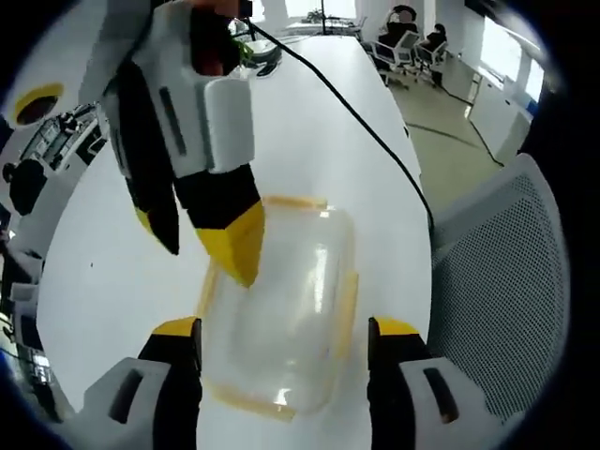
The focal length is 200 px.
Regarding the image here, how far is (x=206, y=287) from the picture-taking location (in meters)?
0.223

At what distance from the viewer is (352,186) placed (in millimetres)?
270

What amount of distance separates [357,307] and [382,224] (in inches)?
4.30

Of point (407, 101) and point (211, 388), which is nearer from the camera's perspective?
point (211, 388)

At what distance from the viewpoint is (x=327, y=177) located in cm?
28.1

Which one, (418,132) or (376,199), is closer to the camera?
(376,199)

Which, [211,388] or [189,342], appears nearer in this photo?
[189,342]

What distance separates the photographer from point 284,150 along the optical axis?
0.320 m

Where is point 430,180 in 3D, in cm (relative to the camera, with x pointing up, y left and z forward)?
(34.3, -100.9, 119.0)

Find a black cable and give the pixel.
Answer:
[367,127]

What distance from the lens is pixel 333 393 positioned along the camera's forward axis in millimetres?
151

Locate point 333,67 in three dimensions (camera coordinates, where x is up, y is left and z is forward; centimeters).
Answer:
(54.9, -13.5, 51.5)

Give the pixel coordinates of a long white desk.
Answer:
[122,281]

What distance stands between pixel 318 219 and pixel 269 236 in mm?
65

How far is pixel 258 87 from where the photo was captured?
1.571 feet

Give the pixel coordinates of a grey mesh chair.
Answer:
(501, 281)

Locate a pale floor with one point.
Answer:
[459, 150]

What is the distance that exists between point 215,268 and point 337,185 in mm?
199

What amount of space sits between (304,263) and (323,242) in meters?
0.035

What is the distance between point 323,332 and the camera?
0.186m

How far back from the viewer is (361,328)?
18.3cm
